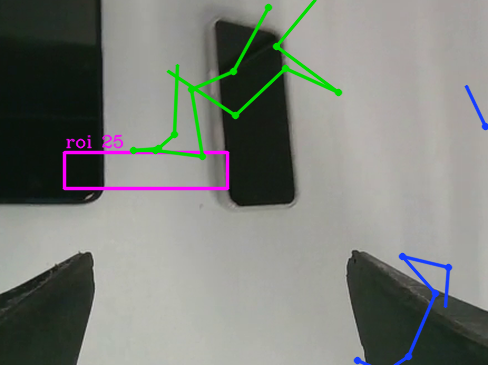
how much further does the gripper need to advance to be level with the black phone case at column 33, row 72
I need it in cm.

14.1

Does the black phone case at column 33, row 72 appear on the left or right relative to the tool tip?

left

